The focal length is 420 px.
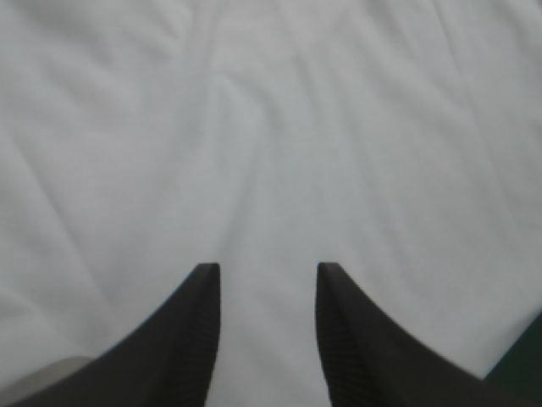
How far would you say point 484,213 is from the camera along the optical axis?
0.27m

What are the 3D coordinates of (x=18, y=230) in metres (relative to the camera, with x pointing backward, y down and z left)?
(-0.170, 0.019, 0.100)

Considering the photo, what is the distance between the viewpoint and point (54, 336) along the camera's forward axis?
0.564ft

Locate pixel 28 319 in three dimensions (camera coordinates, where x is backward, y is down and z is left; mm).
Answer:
(-169, 55, 95)

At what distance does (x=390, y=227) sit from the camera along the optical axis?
24.0cm

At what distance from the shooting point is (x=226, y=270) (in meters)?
0.20

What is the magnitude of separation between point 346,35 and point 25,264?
0.20 m

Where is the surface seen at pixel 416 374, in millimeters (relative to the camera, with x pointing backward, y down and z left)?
(-67, 30, -24)

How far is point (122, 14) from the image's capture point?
190mm

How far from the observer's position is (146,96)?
0.633 feet

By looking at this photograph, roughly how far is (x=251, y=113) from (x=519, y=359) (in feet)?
0.73

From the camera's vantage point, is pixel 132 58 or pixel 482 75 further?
pixel 482 75

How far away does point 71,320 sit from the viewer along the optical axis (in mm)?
175

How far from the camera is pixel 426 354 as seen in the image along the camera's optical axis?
7.4 cm

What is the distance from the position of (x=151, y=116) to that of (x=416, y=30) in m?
0.17

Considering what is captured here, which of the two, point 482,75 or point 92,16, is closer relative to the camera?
point 92,16

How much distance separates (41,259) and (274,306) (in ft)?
0.35

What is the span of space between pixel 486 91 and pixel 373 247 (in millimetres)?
138

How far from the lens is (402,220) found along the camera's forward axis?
0.799 ft

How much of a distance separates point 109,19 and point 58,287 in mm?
118
